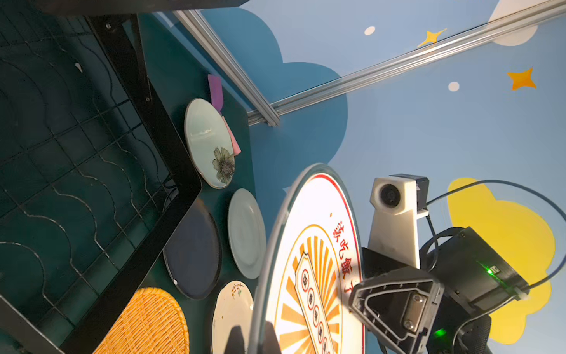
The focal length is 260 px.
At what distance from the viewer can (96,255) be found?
287mm

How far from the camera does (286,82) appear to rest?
0.825 metres

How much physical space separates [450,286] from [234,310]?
424 mm

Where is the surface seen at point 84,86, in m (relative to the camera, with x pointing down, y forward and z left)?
(-0.110, 0.315, 0.261)

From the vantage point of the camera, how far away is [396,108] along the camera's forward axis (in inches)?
32.72

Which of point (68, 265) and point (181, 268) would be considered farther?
point (181, 268)

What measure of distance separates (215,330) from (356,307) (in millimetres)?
368

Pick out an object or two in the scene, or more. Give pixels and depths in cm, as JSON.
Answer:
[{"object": "flowered plate", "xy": [209, 142], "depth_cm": 59.8}]

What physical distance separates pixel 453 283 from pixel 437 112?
0.624m

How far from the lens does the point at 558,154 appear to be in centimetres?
70.1

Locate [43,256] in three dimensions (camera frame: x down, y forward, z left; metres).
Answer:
(0.075, 0.234, 0.245)

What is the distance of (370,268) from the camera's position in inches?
10.44

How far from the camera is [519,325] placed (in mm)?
643

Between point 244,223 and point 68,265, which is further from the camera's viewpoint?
point 244,223

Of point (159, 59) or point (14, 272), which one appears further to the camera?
point (159, 59)

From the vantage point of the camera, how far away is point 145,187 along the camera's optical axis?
36.8cm

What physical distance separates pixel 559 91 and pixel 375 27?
453 mm

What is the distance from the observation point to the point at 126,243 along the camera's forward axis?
33.0cm
